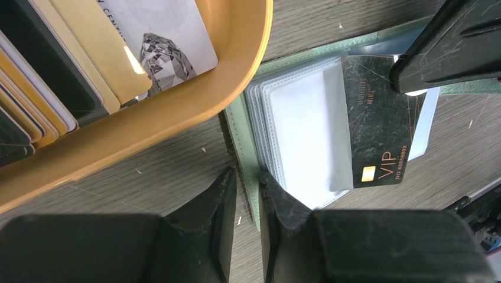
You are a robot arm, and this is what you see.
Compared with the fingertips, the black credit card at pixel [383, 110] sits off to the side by 8.1 centimetres to the right.
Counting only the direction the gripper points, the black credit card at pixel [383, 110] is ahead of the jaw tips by 2.9 centimetres.
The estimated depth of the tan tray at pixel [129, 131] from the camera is 9.0 centimetres.
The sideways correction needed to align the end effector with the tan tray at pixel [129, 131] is 4.0 centimetres to the left.
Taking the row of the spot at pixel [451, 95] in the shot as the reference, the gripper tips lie below it.
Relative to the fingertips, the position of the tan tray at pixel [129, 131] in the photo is higher.
